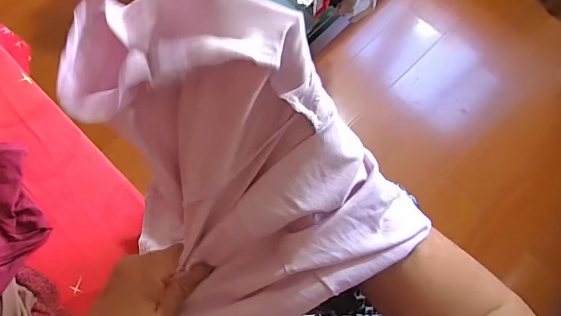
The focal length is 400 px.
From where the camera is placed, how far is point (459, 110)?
1484mm

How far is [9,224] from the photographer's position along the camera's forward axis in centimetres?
58.2

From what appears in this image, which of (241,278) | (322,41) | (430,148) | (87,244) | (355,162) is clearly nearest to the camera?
(355,162)

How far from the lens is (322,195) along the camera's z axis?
285 millimetres

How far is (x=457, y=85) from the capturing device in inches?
58.52

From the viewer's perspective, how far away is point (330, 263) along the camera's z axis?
0.966ft

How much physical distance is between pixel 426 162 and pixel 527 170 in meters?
0.304

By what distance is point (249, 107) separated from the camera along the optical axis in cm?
26.3

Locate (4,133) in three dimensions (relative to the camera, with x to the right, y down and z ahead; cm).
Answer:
(-47.3, -4.3, 64.0)

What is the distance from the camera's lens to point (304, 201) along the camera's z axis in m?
0.284

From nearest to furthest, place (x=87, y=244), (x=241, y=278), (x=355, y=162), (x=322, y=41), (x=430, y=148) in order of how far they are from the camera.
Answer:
(x=355, y=162) → (x=241, y=278) → (x=87, y=244) → (x=322, y=41) → (x=430, y=148)

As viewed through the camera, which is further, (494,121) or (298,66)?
(494,121)

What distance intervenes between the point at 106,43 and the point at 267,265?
0.662ft

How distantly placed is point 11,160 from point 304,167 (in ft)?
1.861

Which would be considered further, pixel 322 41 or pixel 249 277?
pixel 322 41

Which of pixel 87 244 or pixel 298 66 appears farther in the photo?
pixel 87 244

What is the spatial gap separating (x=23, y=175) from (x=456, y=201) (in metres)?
1.339

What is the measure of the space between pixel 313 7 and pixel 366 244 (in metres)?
0.731

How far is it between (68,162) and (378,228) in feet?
1.797

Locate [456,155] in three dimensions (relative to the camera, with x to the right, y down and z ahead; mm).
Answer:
(607, -5, 1495)

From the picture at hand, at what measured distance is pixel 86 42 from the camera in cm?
26.5

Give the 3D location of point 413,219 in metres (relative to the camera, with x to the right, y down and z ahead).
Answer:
(0.102, 0.049, 0.328)

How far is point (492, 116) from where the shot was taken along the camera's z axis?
1.441 m
